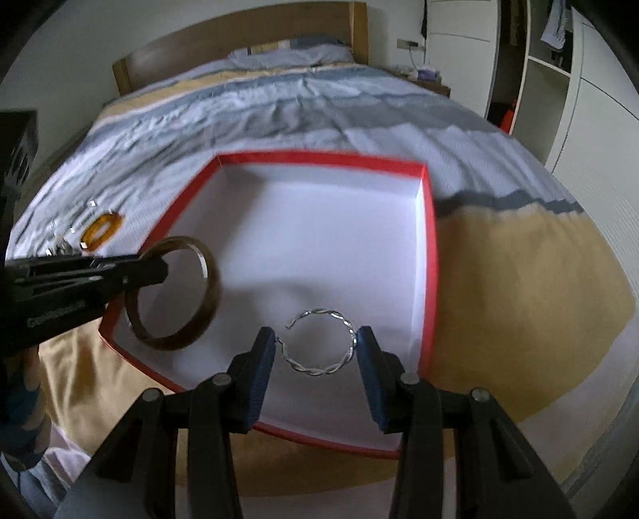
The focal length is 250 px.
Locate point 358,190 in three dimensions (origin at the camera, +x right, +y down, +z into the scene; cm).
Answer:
(3.9, -7.2, 21.7)

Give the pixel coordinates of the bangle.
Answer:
[176,296]

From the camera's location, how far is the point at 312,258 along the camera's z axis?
18.0cm

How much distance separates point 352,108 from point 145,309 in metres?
0.449

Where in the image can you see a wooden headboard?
[240, 44]

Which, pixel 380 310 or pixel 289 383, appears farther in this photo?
pixel 380 310

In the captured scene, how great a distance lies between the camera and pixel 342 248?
0.599 ft

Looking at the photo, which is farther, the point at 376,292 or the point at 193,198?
the point at 193,198

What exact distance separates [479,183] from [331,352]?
0.233 metres

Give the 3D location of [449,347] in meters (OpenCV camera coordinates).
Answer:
(0.080, 0.047, 0.127)

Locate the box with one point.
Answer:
(429, 256)

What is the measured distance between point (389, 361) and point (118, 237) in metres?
0.302

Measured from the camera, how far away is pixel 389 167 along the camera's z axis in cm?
19.0

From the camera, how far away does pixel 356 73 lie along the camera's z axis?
73.4cm

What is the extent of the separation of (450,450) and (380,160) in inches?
8.47

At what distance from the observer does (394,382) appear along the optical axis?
76 millimetres

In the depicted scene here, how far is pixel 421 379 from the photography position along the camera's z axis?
74mm

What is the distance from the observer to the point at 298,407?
12.1 centimetres

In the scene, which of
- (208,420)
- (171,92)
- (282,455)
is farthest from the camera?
(171,92)

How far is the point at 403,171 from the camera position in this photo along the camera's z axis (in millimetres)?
188
